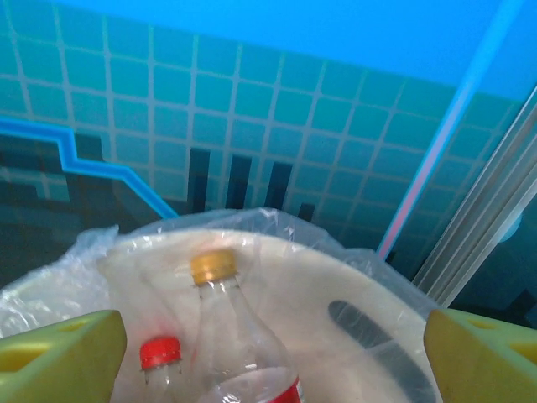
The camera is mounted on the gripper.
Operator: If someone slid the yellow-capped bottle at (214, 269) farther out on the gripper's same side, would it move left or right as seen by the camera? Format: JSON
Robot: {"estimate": "left"}
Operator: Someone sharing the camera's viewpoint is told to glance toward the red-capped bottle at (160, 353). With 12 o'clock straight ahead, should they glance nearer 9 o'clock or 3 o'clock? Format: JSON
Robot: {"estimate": "9 o'clock"}
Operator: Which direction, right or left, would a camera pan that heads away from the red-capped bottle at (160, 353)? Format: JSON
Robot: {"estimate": "right"}
